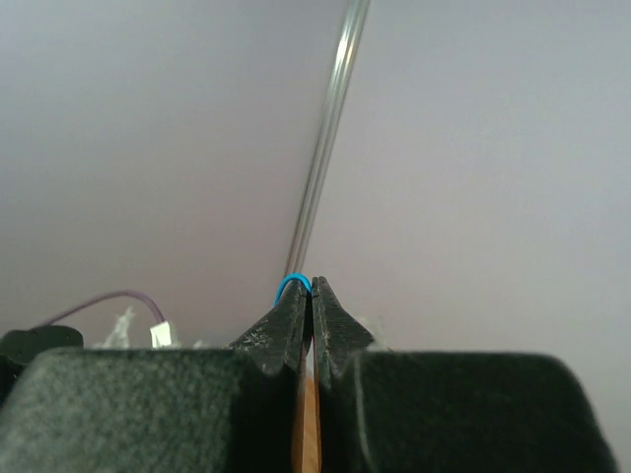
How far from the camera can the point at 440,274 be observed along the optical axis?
68.9 centimetres

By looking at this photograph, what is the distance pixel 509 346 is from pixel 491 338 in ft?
0.10

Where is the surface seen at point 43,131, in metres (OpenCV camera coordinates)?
(-0.424, -0.162, 0.599)

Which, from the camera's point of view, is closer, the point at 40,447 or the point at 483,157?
the point at 40,447

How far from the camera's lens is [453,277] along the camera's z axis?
669 mm

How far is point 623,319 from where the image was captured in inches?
18.92

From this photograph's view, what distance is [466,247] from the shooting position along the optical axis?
647 mm

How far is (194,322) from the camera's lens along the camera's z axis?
916 mm

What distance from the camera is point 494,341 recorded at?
2.012 ft

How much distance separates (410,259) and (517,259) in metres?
0.20

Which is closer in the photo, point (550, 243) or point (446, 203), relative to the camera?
point (550, 243)

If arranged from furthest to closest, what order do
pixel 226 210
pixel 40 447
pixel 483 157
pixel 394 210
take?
pixel 226 210 > pixel 394 210 > pixel 483 157 > pixel 40 447

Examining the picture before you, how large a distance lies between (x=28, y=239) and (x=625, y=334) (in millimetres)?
903

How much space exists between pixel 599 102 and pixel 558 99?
0.168 ft

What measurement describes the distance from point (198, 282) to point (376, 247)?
0.41 meters

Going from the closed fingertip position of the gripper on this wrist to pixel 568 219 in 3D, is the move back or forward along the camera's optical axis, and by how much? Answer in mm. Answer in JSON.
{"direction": "forward", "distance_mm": 376}

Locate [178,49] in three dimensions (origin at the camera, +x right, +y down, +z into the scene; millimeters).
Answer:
(-234, -323, 665)

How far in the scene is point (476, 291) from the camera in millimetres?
635

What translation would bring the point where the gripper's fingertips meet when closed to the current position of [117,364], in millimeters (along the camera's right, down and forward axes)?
(-11, -8, -115)

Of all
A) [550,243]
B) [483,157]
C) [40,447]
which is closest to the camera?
[40,447]

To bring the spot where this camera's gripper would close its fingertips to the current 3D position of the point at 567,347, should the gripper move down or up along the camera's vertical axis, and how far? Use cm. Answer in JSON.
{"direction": "down", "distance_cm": 13.9}

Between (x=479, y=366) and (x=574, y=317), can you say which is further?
(x=574, y=317)

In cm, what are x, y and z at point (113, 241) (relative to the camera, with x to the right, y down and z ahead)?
(-38.0, 1.5, 72.9)

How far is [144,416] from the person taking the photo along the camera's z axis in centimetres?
3.1

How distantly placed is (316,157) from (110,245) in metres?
0.49

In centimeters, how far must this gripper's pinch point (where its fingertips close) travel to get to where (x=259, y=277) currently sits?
84.6

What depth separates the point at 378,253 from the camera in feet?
2.65
